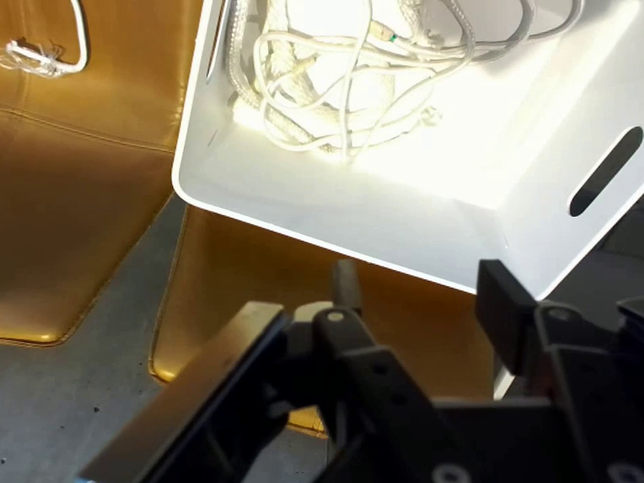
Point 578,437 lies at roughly 2.9 inches from the camera.
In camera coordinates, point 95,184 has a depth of 20.9 inches.
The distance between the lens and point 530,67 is 19.8 inches.
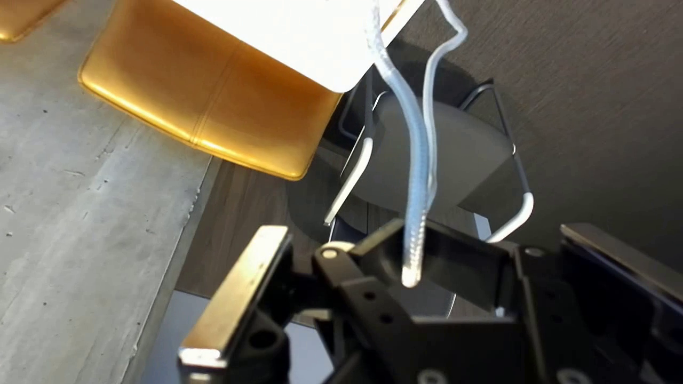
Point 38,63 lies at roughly 25.2 inches from the camera.
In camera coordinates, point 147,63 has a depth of 22.8 inches.
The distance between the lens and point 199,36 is 25.5 inches.
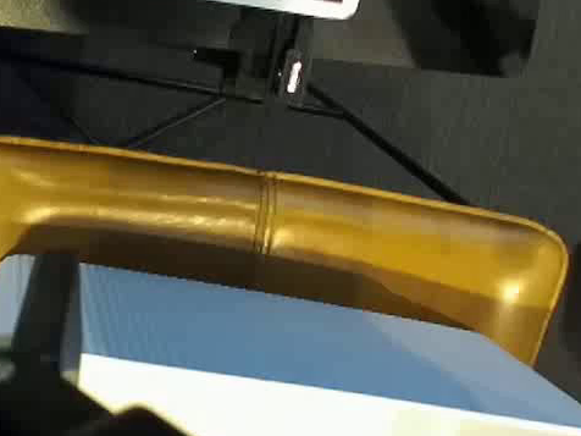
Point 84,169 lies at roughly 22.5 inches from the camera.
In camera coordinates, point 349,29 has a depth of 23.0 inches.
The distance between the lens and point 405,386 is 20.1 inches.
